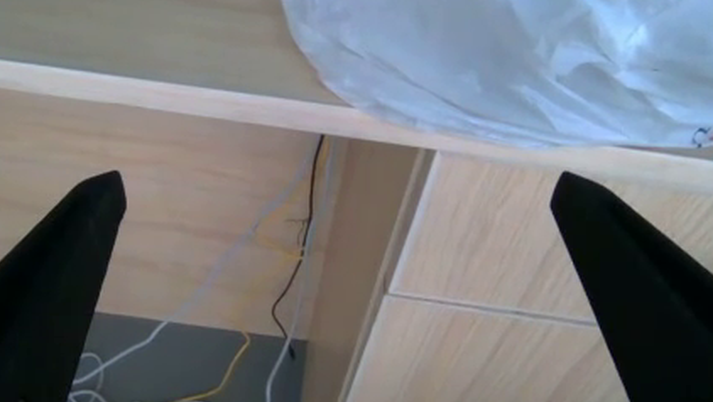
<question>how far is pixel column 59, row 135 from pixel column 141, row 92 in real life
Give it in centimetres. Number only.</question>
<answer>75</answer>
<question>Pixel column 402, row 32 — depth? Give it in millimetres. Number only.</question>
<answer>307</answer>
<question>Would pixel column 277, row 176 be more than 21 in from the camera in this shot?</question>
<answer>yes</answer>
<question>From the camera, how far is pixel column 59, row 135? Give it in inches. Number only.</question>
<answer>37</answer>
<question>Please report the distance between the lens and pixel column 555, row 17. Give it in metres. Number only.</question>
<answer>0.24</answer>
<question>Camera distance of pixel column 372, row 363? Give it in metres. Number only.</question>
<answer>0.50</answer>
